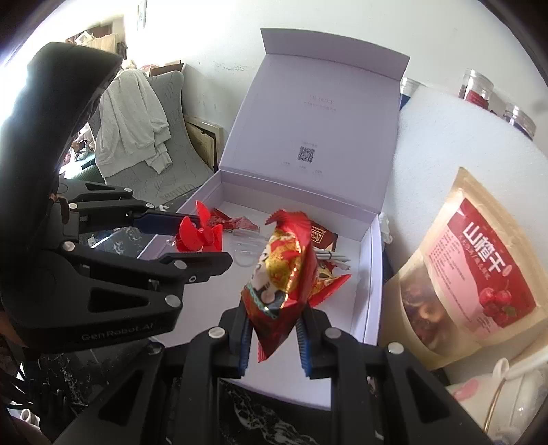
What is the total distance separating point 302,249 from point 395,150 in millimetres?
242

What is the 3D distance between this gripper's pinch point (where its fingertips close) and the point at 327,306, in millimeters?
111

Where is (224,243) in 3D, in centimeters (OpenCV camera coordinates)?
(-6.1, 0.9, 26.1)

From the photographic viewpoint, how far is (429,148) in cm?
18.5

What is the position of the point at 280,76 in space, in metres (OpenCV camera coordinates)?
(0.012, -0.244, 0.252)

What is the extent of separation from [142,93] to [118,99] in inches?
4.21

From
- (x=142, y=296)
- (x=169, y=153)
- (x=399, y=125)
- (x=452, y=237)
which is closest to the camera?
(x=142, y=296)

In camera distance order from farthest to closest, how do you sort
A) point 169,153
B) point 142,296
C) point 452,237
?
point 169,153 → point 452,237 → point 142,296

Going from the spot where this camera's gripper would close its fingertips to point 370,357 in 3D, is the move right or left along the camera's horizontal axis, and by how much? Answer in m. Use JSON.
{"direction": "right", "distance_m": 0.038}

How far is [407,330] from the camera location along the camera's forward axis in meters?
0.155

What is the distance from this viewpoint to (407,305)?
163 mm

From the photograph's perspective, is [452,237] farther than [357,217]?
No

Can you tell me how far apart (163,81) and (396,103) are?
0.887m

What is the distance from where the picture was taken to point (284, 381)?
0.156 meters

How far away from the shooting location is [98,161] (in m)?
0.558

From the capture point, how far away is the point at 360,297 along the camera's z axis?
20.9 centimetres

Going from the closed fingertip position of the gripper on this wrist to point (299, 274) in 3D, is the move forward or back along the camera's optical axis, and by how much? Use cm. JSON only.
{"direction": "back", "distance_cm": 4.5}

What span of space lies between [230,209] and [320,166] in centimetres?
14.1

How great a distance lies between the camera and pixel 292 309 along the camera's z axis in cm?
8.4

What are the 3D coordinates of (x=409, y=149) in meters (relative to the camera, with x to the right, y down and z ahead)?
(0.176, -0.113, 0.212)

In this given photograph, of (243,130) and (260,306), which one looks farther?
(243,130)

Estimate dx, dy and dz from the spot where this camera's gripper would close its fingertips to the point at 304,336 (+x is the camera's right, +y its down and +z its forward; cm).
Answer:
(1.2, 0.5, -4.9)

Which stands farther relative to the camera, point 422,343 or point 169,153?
point 169,153

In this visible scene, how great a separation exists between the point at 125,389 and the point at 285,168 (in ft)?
0.872

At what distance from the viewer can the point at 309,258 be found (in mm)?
88

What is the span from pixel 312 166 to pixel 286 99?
0.362ft

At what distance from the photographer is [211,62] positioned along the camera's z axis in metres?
0.609
